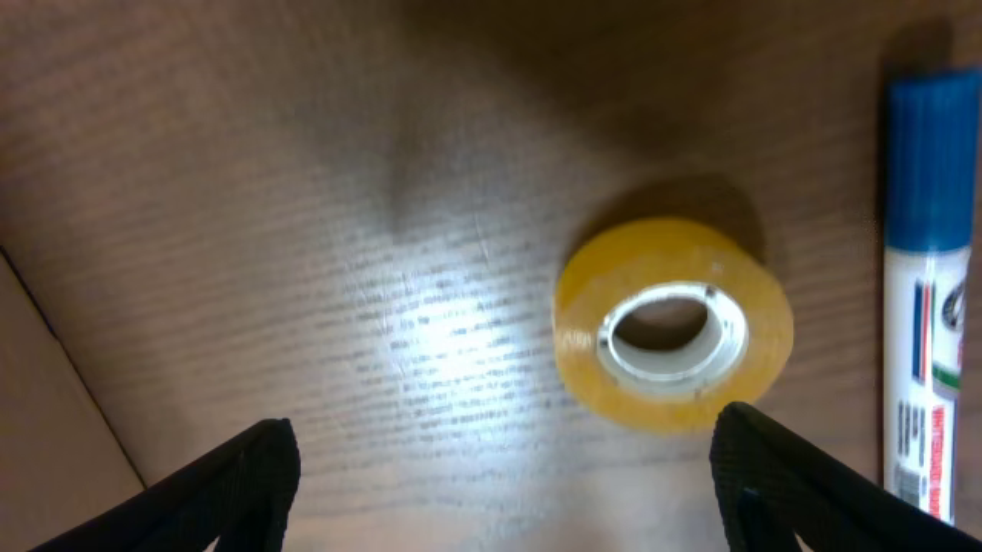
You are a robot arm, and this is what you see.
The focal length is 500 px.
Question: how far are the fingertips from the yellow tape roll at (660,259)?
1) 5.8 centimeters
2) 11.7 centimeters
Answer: 1

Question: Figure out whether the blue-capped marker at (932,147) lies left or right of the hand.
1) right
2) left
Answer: 1

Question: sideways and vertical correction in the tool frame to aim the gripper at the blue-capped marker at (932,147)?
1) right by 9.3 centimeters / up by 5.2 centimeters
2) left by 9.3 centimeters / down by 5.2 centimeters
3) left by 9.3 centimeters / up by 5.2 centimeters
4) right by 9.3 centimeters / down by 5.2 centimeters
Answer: 1

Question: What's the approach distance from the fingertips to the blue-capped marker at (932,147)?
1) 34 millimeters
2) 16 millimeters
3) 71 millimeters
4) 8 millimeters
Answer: 1

